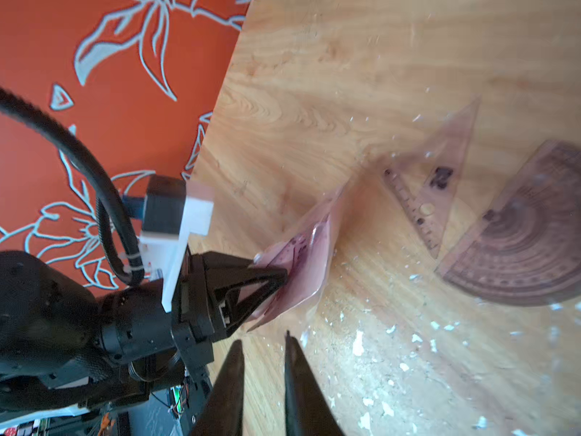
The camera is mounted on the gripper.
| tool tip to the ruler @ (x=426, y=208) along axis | 112 mm |
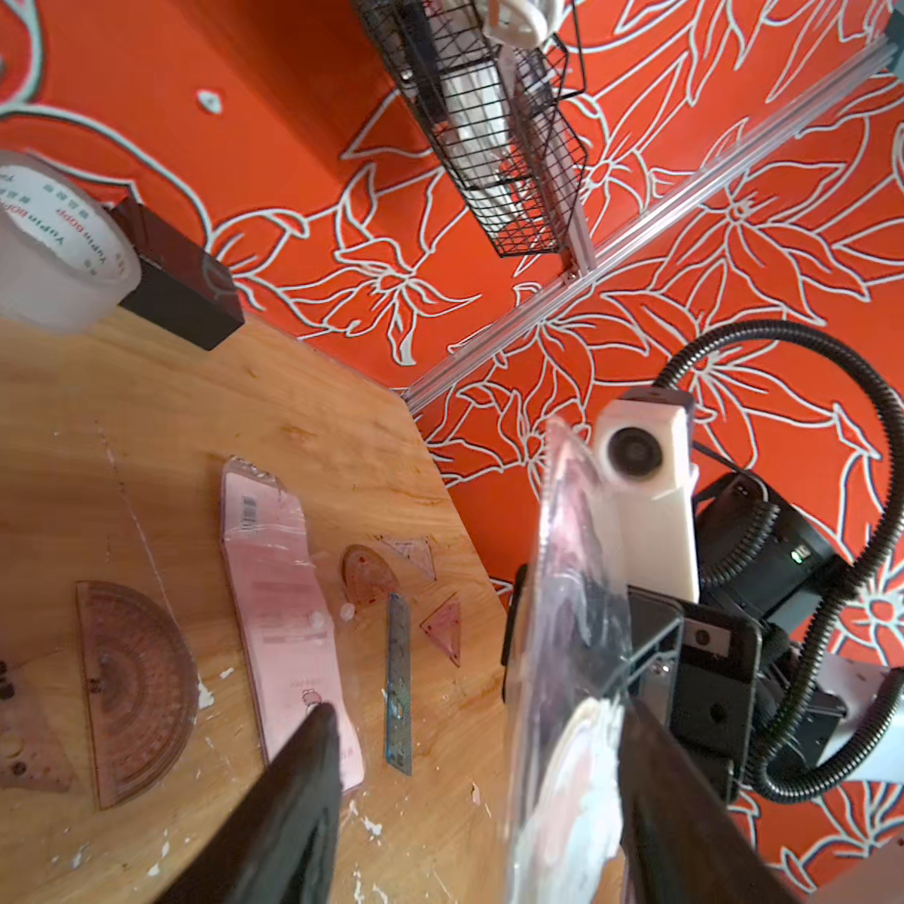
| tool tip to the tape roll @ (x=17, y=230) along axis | 242 mm |
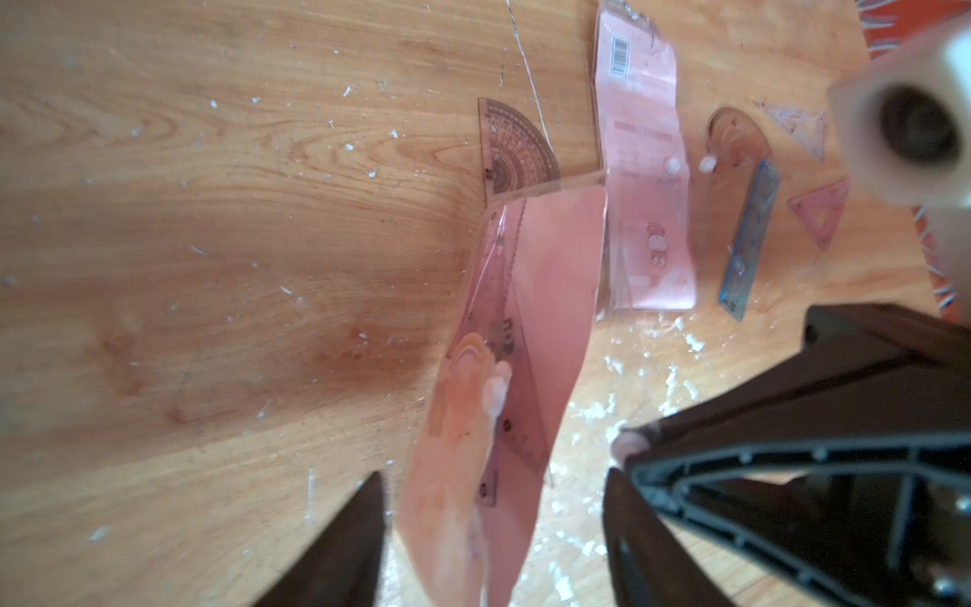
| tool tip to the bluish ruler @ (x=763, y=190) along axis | 273 mm |
